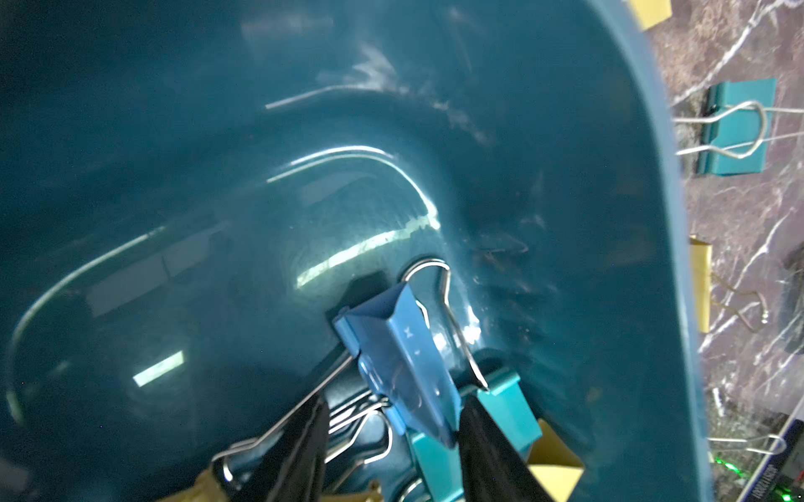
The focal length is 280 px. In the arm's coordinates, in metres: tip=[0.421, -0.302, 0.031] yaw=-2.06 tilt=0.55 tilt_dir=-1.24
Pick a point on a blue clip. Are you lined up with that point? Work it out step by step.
Blue clip: pixel (383, 331)
Where the gripper would land: (392, 409)
Error right in the image ≈ -0.008 m
Error up in the image ≈ 0.031 m
Image right, in the arm's axes = (cos(yaw), sin(yaw)) = (cos(-2.06), sin(-2.06)) = (-0.470, -0.883)
Image up, in the arm's axes = (-sin(yaw), cos(yaw)) = (0.883, -0.470)
Move = error right * image right + error up * image up = -0.008 * (-0.470, -0.883) + 0.031 * (0.883, -0.470) = (0.031, -0.008) m
Target = tip + move = (0.421, -0.302) + (0.031, -0.008) = (0.452, -0.310) m
Distance to move = sqrt(0.031^2 + (-0.008)^2) = 0.032 m
Lined up (within 0.02 m)? 0.032 >= 0.02, so no
